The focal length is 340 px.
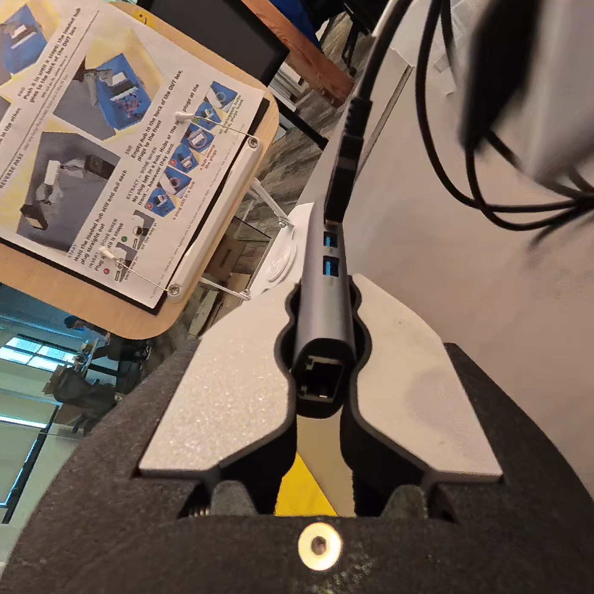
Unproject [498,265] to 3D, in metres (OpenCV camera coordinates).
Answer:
(0.141, -0.022, 0.228)

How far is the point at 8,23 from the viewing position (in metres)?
0.417

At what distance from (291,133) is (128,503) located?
4400 mm

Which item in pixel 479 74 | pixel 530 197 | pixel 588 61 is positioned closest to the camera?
pixel 588 61

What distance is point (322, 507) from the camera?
25.4 cm

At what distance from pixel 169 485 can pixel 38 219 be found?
439mm

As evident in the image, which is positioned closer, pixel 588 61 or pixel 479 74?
pixel 588 61

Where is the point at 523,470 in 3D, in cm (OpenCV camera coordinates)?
(4.2, 3.2, 6.0)

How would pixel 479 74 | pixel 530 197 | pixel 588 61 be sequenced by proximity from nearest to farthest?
pixel 588 61, pixel 479 74, pixel 530 197

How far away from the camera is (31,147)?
1.317 ft

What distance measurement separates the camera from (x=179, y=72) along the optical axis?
41.3 cm

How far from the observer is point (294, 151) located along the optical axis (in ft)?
11.919

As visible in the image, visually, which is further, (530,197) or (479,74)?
(530,197)

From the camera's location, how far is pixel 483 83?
0.193 feet

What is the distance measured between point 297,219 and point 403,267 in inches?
11.63

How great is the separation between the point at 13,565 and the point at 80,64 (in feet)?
1.630

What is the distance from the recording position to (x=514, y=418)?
0.069 meters

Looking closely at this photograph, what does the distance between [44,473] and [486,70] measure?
5.056m

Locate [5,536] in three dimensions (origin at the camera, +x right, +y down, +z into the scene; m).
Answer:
(-2.082, 1.739, 2.644)

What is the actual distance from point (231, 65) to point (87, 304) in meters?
0.322

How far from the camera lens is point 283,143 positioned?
4.150m

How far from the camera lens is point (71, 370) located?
4.184m
